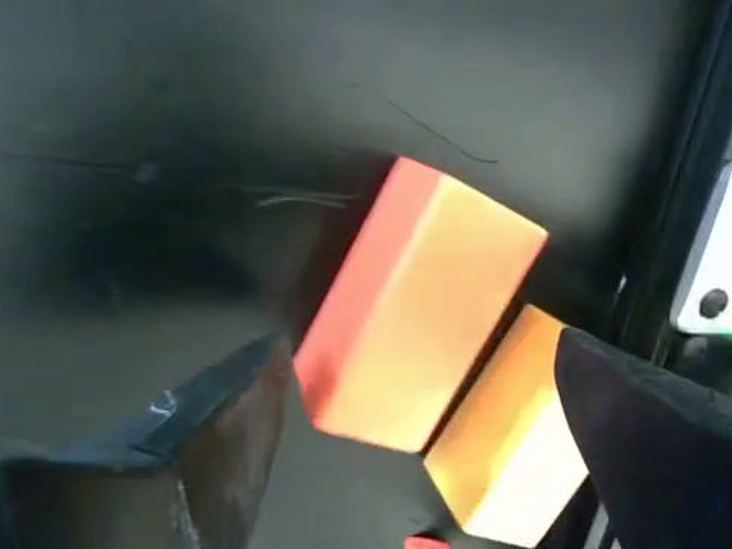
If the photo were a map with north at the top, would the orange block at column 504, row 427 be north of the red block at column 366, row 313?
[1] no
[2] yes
[1]

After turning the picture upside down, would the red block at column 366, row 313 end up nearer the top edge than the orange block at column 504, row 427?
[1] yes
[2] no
[2]

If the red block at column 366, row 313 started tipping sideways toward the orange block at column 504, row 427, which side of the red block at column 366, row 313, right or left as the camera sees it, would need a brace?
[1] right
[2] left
[1]

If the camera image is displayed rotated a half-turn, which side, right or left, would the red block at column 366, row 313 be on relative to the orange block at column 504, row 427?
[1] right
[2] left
[1]

